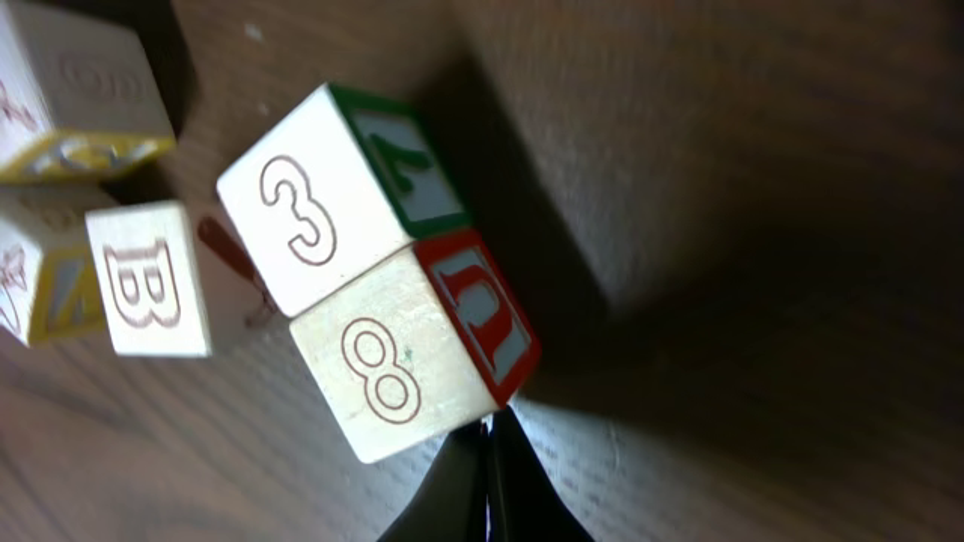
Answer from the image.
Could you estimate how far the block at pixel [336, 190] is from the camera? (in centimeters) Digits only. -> 7.8
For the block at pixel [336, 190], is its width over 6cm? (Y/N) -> N.
